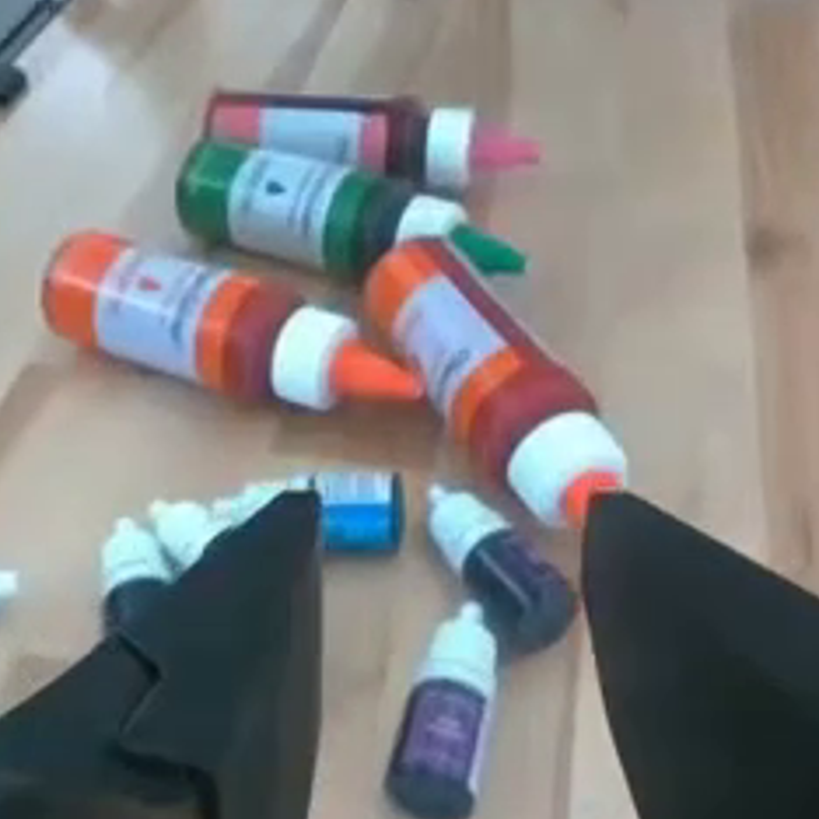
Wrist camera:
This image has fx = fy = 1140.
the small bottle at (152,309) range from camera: 31.9 cm
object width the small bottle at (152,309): 3.2 cm
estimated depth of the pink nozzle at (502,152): 42.5 cm
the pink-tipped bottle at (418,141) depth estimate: 38.9 cm
